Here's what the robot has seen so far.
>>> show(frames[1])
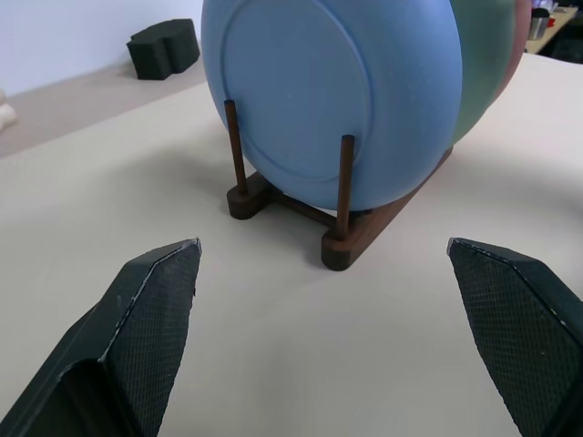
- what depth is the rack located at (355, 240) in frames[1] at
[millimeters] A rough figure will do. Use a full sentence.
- The distance from the camera to the rack located at (355, 240) in frames[1] is 246 mm.
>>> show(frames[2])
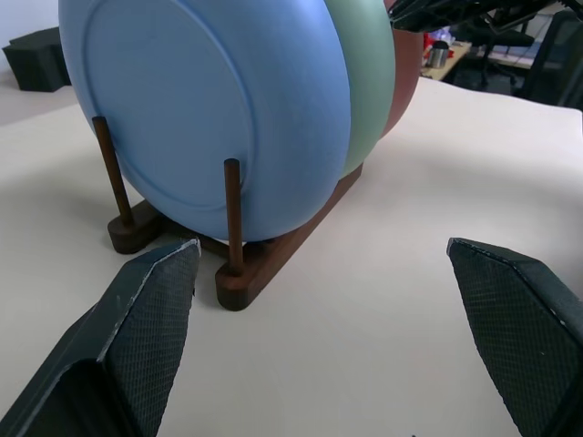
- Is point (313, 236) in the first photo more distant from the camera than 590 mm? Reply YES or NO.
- NO
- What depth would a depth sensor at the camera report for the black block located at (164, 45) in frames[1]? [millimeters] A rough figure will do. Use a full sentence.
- In camera coordinates, the black block located at (164, 45) in frames[1] has a depth of 556 mm.
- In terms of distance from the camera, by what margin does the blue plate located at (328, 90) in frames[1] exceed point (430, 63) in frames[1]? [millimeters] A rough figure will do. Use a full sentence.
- The depth offset of the blue plate located at (328, 90) in frames[1] relative to point (430, 63) in frames[1] is 34 mm.
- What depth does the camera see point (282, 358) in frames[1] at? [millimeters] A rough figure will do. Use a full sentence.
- The camera is separated from point (282, 358) in frames[1] by 191 mm.
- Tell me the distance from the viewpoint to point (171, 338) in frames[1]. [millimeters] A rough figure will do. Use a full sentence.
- The camera sees point (171, 338) in frames[1] at a depth of 79 mm.
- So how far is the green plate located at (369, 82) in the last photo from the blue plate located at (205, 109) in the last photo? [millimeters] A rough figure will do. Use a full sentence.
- Going straight from the green plate located at (369, 82) in the last photo to the blue plate located at (205, 109) in the last photo covers 93 mm.
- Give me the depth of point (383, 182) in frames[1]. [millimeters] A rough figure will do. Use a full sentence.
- The depth of point (383, 182) in frames[1] is 216 mm.
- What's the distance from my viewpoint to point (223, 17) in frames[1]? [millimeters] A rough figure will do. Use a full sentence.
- Point (223, 17) in frames[1] sits 217 mm from the camera.
